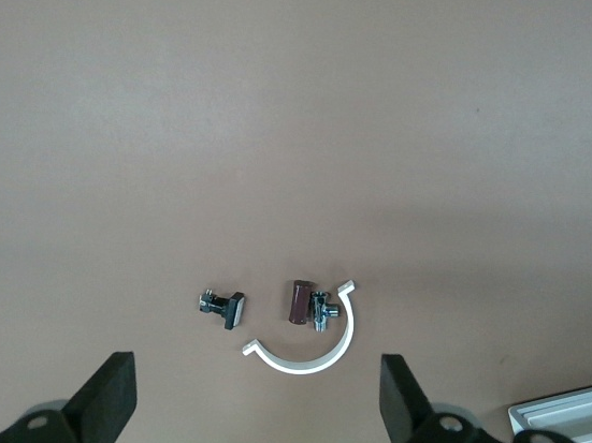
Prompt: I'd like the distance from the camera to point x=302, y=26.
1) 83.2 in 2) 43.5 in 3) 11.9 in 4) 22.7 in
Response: 4)

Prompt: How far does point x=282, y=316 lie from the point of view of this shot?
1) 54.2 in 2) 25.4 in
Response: 2)

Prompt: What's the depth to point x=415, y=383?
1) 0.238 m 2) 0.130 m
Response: 2)

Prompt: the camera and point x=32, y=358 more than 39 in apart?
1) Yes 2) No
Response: 2)

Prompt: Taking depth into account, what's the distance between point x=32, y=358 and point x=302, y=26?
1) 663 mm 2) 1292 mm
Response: 1)

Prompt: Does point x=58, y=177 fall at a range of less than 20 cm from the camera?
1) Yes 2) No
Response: 2)

